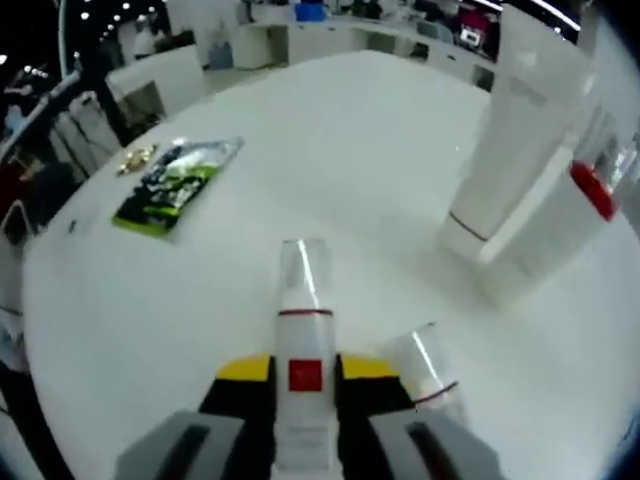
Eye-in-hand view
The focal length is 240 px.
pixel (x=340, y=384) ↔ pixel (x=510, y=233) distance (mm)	231
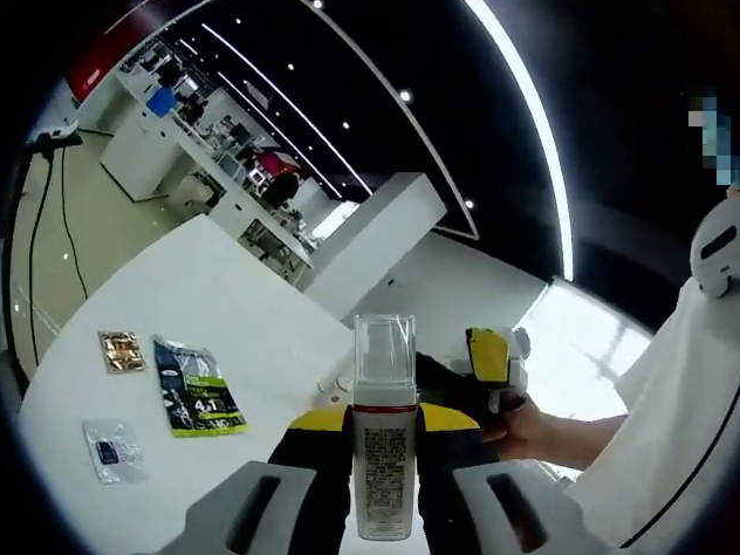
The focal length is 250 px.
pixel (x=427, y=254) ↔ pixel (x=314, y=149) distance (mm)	3971
